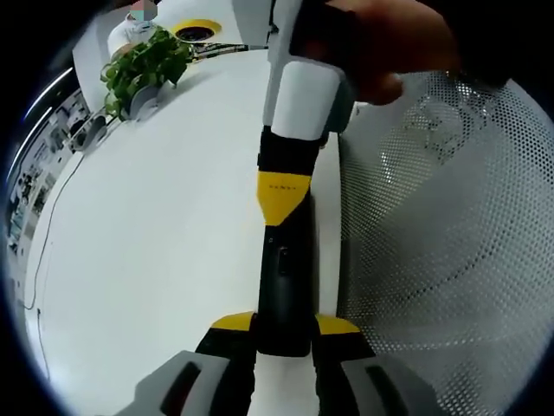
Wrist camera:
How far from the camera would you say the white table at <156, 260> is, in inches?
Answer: 5.4 in
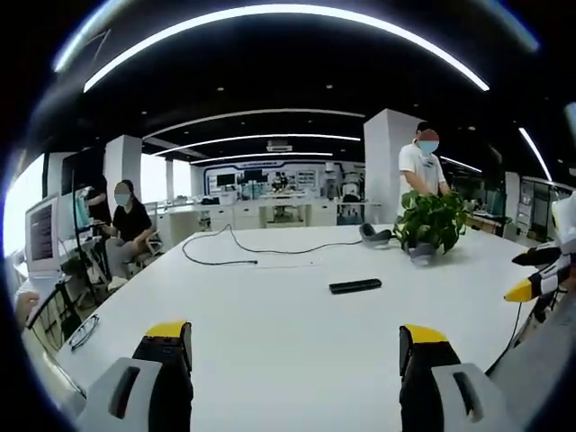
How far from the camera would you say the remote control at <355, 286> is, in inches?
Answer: 19.0 in
